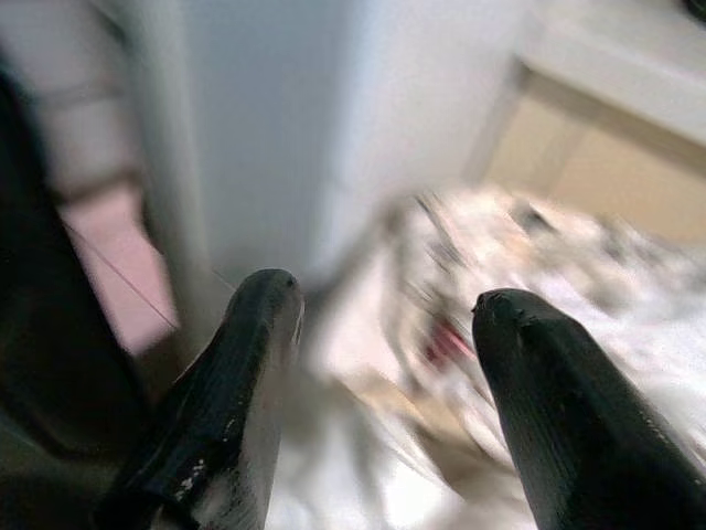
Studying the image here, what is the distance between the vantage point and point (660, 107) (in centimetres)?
32.7

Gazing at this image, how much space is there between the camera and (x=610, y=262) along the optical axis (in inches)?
11.41

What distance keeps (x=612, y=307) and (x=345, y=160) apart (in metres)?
0.181

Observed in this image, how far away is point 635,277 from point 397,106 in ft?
0.603

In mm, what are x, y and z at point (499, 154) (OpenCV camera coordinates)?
(146, -102, 435)

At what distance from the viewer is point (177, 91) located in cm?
27.1

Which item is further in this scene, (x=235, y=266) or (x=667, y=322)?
(x=235, y=266)

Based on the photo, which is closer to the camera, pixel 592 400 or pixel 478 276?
pixel 592 400

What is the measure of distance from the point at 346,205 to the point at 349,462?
6.69 inches

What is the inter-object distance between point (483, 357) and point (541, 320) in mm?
20

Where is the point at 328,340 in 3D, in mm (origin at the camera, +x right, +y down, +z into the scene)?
(-11, 42, 231)

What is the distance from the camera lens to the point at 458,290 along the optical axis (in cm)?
25.9

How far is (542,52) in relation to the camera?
360mm

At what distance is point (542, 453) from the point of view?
70 mm

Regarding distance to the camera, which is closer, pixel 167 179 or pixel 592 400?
pixel 592 400

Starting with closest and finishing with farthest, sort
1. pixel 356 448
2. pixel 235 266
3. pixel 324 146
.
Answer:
pixel 356 448
pixel 324 146
pixel 235 266

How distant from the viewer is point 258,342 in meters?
0.071

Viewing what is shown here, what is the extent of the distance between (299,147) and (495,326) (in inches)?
6.68

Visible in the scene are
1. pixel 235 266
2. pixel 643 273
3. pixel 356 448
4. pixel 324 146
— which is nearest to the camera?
pixel 356 448

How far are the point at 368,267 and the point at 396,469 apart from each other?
0.412ft

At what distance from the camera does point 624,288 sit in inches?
10.79

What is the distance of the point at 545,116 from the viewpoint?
38.7 cm

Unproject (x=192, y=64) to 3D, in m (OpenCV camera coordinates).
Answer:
(-0.088, -0.108, 0.249)
